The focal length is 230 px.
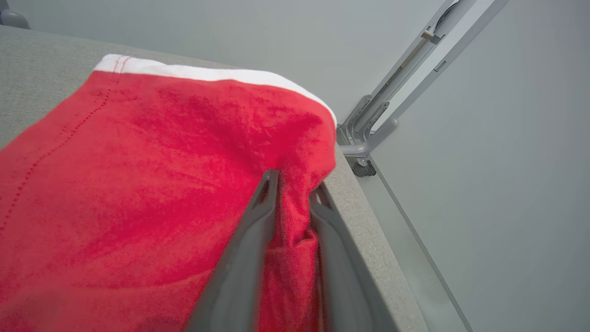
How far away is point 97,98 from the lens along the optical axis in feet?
0.423

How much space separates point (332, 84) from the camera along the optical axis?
29.22 inches

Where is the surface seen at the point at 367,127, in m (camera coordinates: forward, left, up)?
(0.883, -0.290, 0.140)

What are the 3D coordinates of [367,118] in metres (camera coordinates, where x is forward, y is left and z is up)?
(0.869, -0.286, 0.173)

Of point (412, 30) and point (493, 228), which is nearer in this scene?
point (493, 228)

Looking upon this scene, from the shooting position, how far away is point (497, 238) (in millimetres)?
522

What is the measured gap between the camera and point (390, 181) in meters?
0.790

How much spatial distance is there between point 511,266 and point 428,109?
1.476 ft

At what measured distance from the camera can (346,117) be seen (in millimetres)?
900

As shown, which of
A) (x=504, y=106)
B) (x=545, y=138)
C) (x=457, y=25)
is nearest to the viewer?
(x=545, y=138)

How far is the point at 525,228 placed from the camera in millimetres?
470

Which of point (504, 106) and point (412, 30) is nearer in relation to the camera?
point (504, 106)

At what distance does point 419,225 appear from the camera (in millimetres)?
689

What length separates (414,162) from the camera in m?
0.716

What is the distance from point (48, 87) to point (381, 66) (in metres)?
0.789

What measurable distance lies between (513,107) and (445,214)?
12.36 inches

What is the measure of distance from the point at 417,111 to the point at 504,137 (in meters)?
0.243
